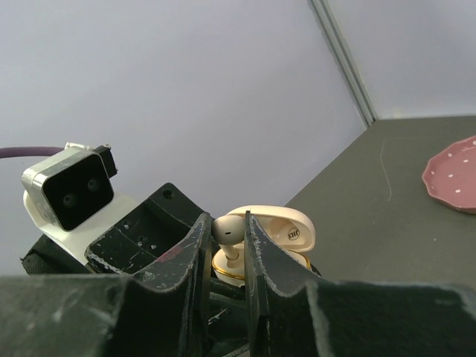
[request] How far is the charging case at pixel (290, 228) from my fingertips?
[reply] ~3.1 cm
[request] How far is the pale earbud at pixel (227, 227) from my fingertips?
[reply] ~1.2 cm
